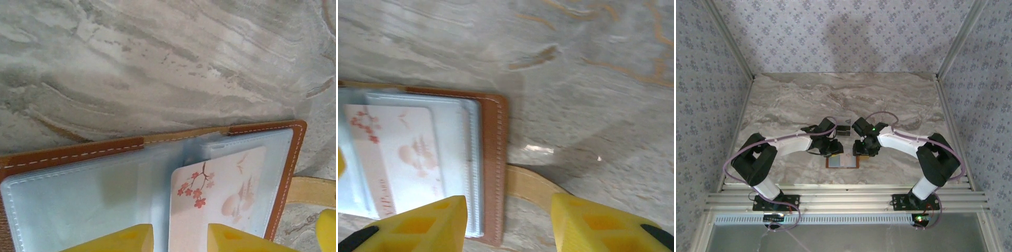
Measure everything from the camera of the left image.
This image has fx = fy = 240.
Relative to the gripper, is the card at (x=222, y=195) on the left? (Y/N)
N

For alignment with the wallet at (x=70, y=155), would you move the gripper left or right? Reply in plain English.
Measured against the claw, the wallet at (x=70, y=155) lies left.

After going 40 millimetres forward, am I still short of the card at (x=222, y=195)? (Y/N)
N

